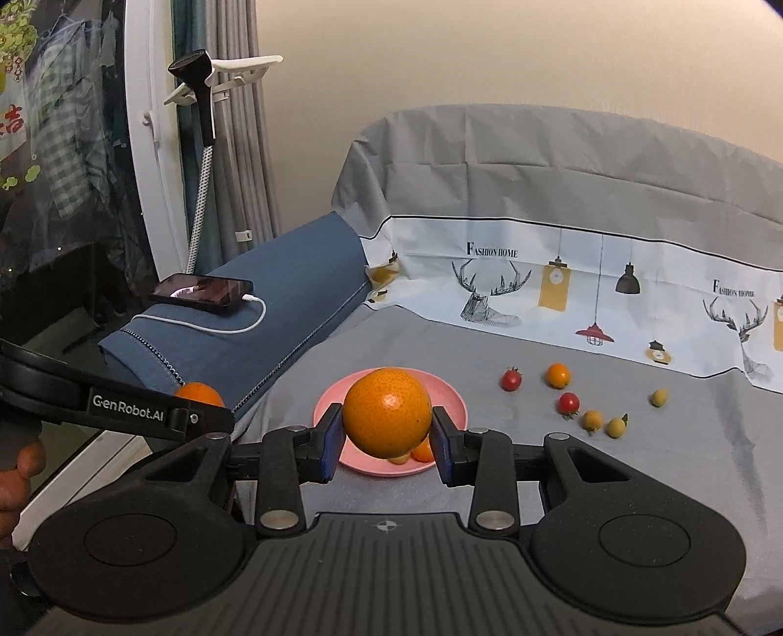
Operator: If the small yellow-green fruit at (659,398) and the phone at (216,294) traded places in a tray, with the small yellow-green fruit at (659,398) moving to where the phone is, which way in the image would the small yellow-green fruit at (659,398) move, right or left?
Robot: Left.
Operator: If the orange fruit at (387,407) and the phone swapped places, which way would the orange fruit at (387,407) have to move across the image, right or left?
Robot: Left.
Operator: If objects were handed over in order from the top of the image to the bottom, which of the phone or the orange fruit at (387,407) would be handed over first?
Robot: The phone.
